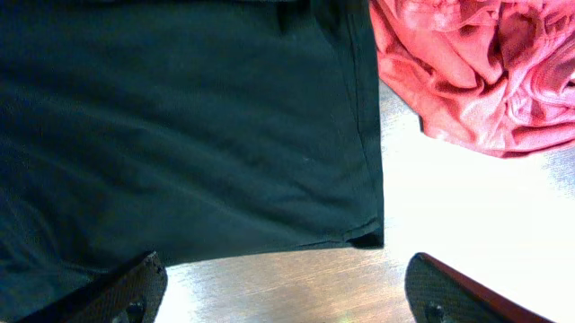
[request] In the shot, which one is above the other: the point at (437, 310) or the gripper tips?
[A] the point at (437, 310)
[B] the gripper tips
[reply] [B]
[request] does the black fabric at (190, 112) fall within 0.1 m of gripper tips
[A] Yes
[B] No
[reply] [B]
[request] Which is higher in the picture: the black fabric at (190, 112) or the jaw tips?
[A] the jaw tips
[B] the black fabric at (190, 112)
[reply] [B]
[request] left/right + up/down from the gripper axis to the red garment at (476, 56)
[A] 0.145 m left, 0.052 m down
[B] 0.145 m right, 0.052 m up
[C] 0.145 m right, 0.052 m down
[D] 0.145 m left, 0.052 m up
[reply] [B]
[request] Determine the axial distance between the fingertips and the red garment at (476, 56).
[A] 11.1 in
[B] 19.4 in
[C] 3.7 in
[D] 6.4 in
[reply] [D]
